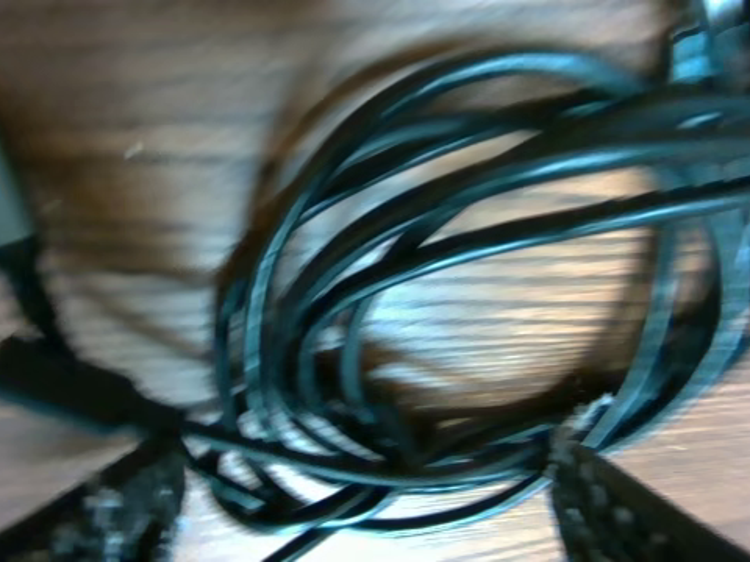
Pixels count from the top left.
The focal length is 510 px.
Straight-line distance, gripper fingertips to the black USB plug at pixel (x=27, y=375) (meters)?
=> Approximately 0.068 m.
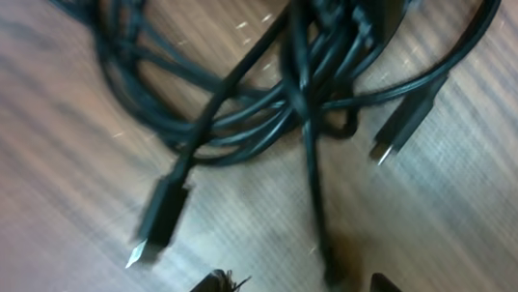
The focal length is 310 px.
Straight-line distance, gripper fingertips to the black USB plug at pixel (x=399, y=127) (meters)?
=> Approximately 0.070 m.
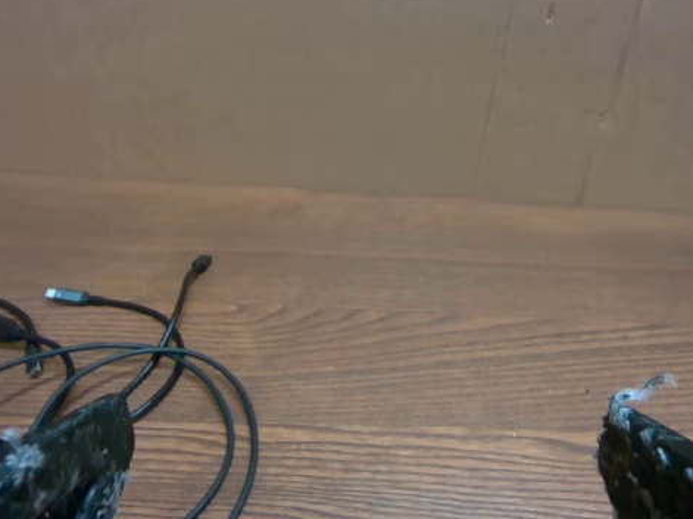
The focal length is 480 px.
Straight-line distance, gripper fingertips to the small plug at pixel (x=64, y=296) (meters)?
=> Approximately 0.372 m.
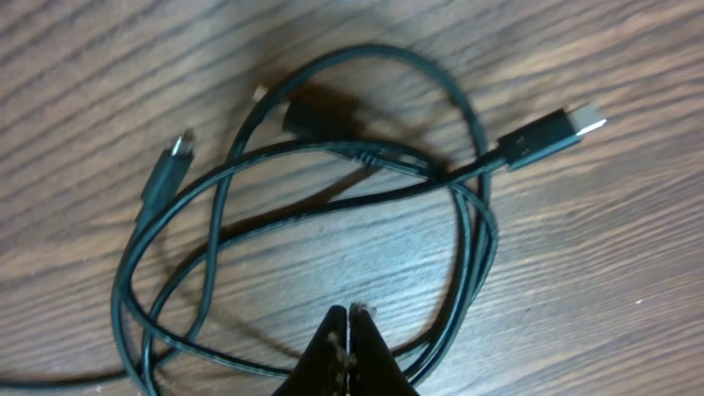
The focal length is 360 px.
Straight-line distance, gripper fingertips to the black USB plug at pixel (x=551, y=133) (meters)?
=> Approximately 0.084 m.
